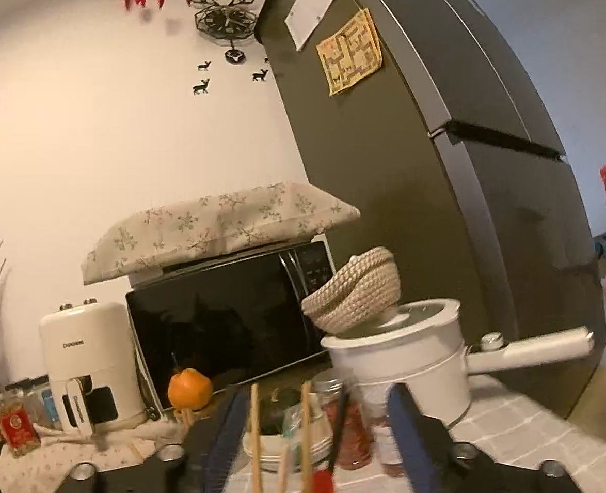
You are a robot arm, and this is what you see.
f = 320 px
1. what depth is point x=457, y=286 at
Estimated at 61.6cm.
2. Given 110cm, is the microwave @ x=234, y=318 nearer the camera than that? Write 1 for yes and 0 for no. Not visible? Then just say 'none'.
1
